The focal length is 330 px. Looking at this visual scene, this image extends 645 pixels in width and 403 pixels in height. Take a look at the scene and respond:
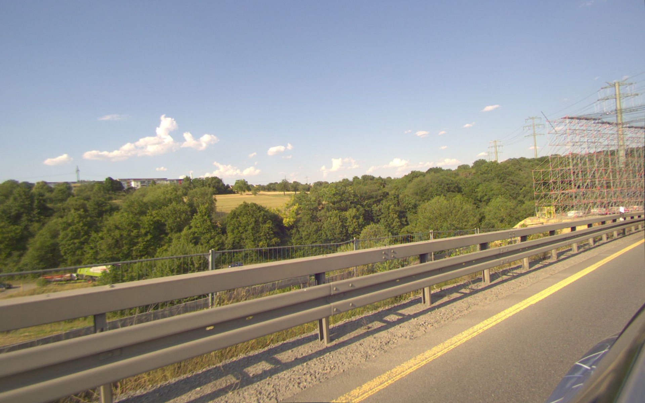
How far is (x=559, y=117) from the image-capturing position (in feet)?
184

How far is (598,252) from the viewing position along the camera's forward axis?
9196 millimetres

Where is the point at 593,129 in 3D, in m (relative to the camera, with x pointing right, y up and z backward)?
(48.03, 11.49, -58.28)

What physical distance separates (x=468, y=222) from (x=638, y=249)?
50.0 metres

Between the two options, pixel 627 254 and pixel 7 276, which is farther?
pixel 7 276

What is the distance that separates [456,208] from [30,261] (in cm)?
9520

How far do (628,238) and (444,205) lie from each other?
49840 millimetres

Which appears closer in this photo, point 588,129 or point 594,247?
point 594,247

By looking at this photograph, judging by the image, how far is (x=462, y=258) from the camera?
898cm

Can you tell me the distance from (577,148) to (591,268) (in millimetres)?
68529

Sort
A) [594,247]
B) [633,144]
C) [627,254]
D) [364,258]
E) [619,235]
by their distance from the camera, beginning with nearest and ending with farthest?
1. [627,254]
2. [594,247]
3. [619,235]
4. [364,258]
5. [633,144]

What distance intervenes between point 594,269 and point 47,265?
102273 millimetres

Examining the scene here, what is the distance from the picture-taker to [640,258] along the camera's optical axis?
835cm

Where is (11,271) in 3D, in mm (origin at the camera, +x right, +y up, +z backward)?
(-71291, -16541, -77616)

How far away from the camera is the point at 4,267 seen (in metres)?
77.8

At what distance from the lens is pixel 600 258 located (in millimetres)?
8353

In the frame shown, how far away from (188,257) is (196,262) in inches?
78.7

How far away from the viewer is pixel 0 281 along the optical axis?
77.1 meters

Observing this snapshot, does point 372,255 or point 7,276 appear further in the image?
point 7,276

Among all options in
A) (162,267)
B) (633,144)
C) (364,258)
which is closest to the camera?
(162,267)

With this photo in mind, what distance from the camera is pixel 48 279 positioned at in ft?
230

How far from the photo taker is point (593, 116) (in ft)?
190

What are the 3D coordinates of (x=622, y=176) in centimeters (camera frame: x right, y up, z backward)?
(5586, 369, -6123)
